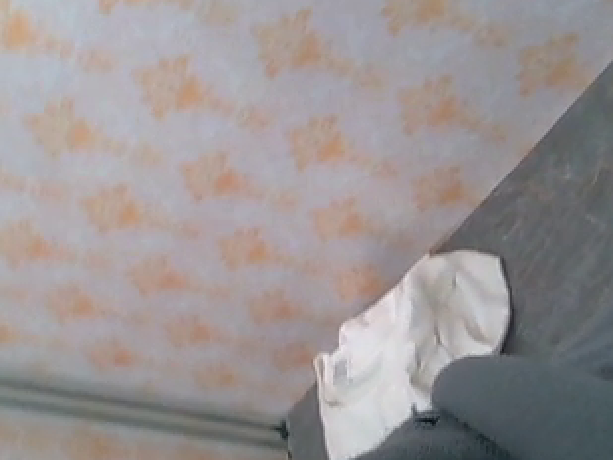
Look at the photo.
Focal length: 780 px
In the real scene, the surface at (292, 322) and the surface at (340, 369) are separated by 133 mm, point to point.
Straight-line distance, the surface at (570, 64) to the surface at (145, 429): 611 mm.
Measured point to point, the surface at (76, 298) and the surface at (122, 141) are 210 mm apart.
Looking at the surface at (340, 369) and the surface at (570, 64), the one further back is the surface at (340, 369).
Looking through the camera, the surface at (292, 322) is about 813 mm away.
The surface at (122, 141) has a depth from the camera of 624 mm.
